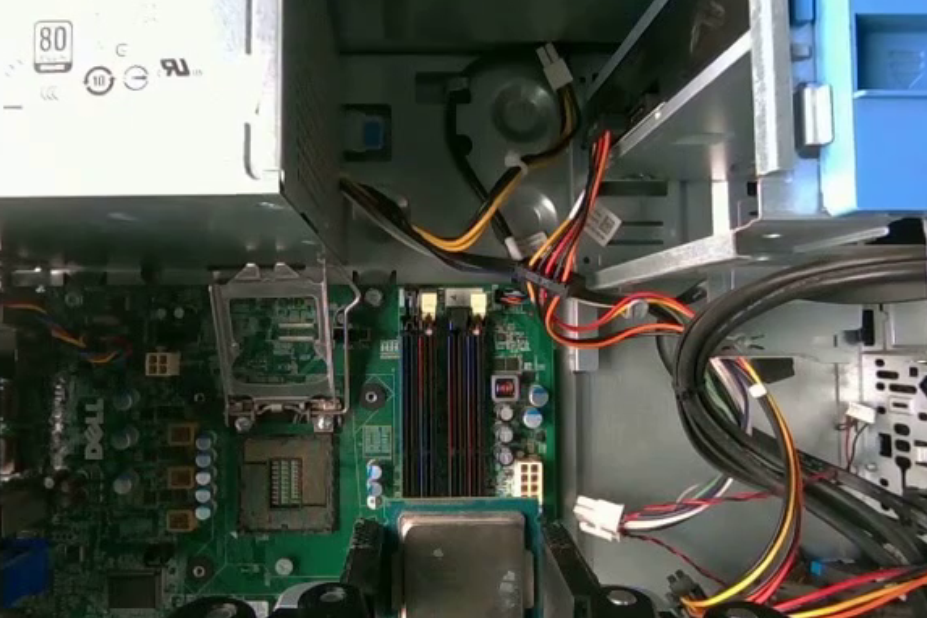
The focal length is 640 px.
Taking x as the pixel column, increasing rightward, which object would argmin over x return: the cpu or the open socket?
The open socket
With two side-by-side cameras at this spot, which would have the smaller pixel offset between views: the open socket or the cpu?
The open socket
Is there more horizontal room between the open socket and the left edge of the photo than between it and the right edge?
No
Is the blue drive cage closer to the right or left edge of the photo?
Right
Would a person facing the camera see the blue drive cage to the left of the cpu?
Yes
